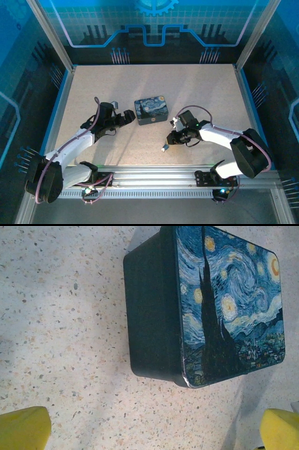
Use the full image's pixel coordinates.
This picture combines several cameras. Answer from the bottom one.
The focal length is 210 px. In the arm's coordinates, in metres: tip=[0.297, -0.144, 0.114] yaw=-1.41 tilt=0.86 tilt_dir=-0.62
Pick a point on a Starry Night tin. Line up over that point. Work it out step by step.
Starry Night tin: pixel (228, 303)
Spot straight below the gripper: (75, 391)
Offset right in the image ≈ 0.102 m
Offset up in the image ≈ 0.075 m
Image right, in the arm's axes = (cos(yaw), sin(yaw)) = (cos(-1.41), sin(-1.41)) = (0.160, -0.987)
Image up, in the arm's axes = (-sin(yaw), cos(yaw)) = (0.987, 0.160)
Move = offset right * image right + offset up * image up = 0.102 * (0.160, -0.987) + 0.075 * (0.987, 0.160) = (0.090, -0.089) m
New position = tip + move = (0.297, -0.144) + (0.090, -0.089) = (0.387, -0.233) m
Length of the move = sqrt(0.090^2 + (-0.089)^2) = 0.127 m
Already lined up (within 0.02 m)? 0.127 >= 0.02, so no
